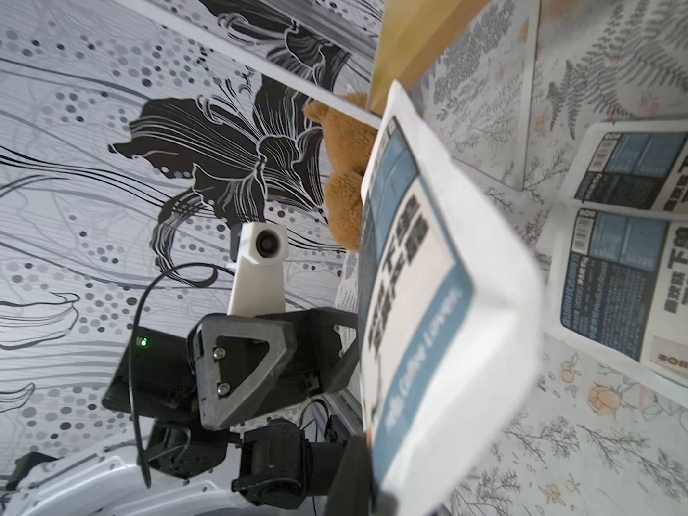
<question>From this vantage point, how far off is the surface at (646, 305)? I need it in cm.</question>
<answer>16.2 cm</answer>
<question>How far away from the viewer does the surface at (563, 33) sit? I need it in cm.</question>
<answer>28.6 cm</answer>
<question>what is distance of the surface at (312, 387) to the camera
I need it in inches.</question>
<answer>10.1 in</answer>
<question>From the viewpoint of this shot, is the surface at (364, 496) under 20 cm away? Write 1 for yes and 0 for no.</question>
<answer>1</answer>
